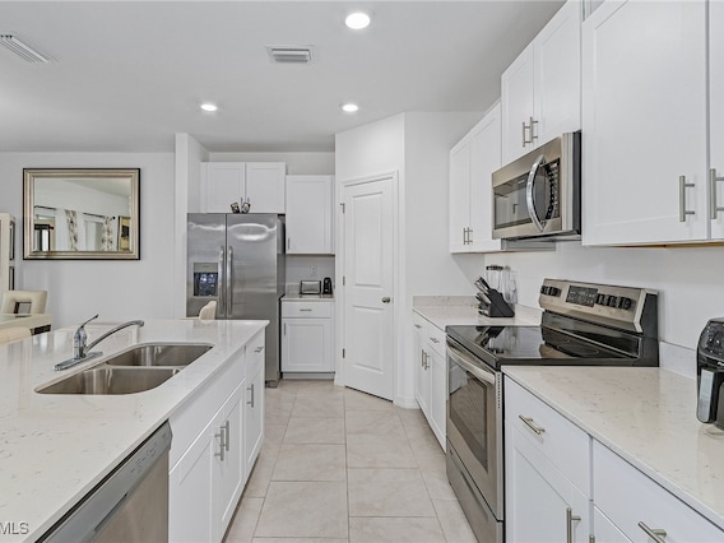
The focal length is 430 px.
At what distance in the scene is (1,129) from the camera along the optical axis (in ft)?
13.9

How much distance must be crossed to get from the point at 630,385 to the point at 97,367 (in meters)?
1.89

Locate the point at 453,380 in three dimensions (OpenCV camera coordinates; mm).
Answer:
(478, 574, 2267)

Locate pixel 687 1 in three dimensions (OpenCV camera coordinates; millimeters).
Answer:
(846, -702, 1140)

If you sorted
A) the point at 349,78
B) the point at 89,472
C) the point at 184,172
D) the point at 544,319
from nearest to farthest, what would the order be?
the point at 89,472, the point at 544,319, the point at 349,78, the point at 184,172

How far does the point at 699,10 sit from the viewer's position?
1103 millimetres

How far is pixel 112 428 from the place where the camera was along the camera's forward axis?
977 millimetres

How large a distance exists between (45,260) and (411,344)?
4.58m

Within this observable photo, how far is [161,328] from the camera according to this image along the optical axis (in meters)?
2.50

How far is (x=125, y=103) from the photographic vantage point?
3592 mm

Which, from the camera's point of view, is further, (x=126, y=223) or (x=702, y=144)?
(x=126, y=223)

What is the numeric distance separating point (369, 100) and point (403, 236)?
1.18m

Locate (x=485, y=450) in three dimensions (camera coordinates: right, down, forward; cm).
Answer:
(50, 73, 176)

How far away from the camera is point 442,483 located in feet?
8.01

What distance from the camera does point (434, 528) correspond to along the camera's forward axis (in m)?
2.03

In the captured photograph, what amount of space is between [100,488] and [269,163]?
4.37 meters

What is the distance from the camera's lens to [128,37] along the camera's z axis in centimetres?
251

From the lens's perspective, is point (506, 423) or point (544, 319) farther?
point (544, 319)

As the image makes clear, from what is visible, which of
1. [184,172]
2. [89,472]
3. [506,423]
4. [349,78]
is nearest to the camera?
[89,472]

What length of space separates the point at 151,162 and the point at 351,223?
2790 mm

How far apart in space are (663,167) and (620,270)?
82 centimetres

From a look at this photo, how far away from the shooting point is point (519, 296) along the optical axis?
3128mm
